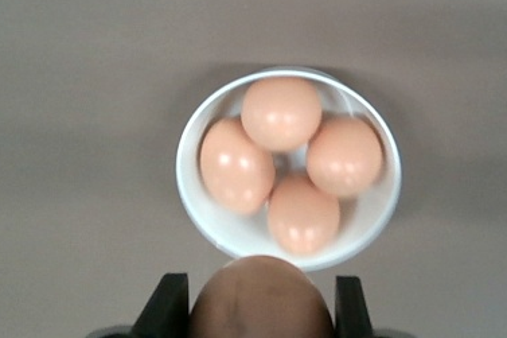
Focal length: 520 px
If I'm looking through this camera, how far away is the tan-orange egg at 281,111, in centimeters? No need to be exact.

About 25 centimeters

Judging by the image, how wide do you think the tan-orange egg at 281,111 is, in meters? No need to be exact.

About 0.04 meters

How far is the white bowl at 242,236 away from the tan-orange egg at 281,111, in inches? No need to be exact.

About 4 inches

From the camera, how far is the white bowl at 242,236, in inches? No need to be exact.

About 12 inches

